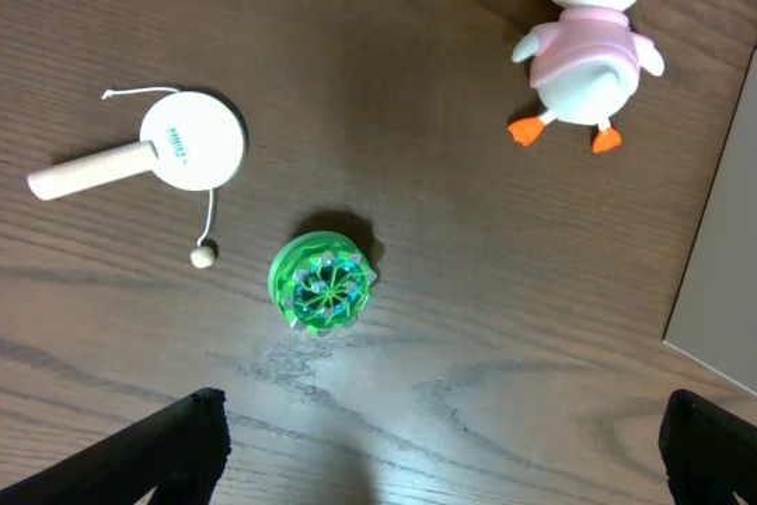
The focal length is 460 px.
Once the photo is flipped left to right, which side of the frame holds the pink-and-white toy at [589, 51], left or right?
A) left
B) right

A)

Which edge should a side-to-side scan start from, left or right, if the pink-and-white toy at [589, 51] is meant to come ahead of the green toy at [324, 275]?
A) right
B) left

A)

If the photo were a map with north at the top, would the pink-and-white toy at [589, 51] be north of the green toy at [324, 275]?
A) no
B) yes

B)

